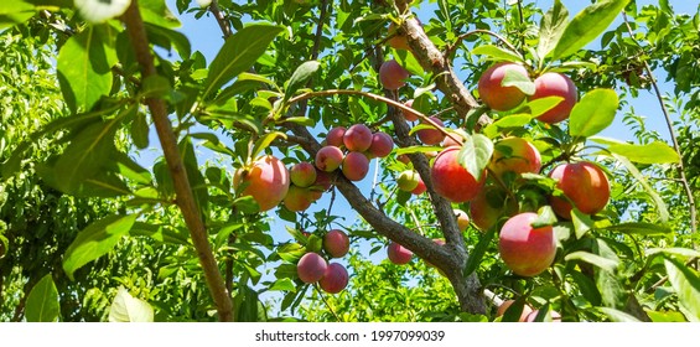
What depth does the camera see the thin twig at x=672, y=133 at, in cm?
127.1 cm
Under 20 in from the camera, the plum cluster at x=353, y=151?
no
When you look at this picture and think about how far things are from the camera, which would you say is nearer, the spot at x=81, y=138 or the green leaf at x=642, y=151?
the spot at x=81, y=138
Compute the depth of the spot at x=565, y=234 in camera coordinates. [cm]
73.4 cm
